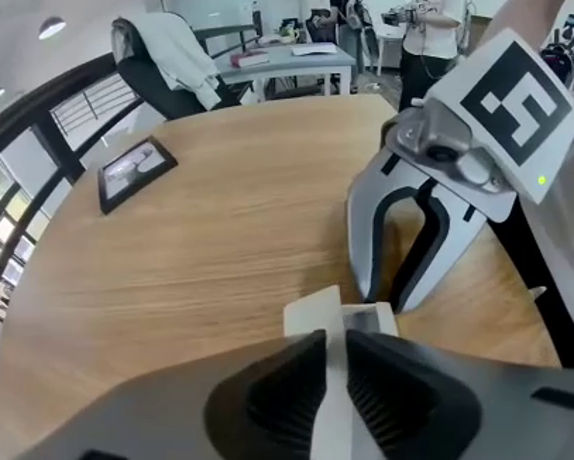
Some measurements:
> Depth reading at the point at [398, 288] (inches)? Return JSON.
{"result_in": 6.1}
> Depth reading at the point at [398, 150] (inches)? Return JSON.
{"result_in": 4.6}
> Depth reading at the point at [182, 182] (inches)? Return JSON.
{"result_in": 12.9}
